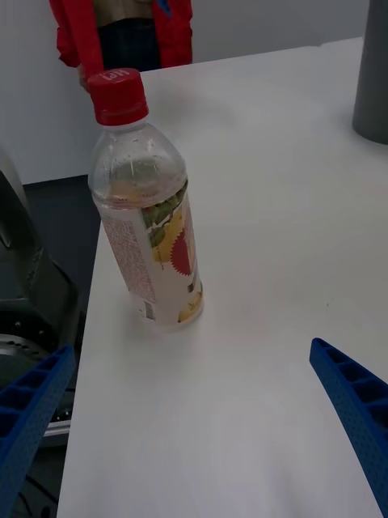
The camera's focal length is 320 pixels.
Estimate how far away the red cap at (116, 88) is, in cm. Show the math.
True span ≈ 3.0 cm
Opposite edges: (112, 70), (124, 123)
Apparent span = √((124 − 112)² + (123 − 70)²) = 54 px
Distance = focal length × true span / apparent span = 320 × 3.0 / 54 = 17.8 cm
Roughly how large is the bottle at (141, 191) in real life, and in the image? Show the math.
True span ≈ 19.8 cm
Opposite edges: (105, 72), (182, 323)
Apparent span = √((182 − 105)² + (323 − 72)²) = 263 px
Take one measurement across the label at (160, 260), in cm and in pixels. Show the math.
True span ≈ 6.2 cm
Opposite edges: (121, 273), (195, 249)
Apparent span = √((195 − 121)² + (273 − 249)²) = 78 px
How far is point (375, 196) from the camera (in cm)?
40.3
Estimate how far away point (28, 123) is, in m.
1.73
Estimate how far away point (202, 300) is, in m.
0.30
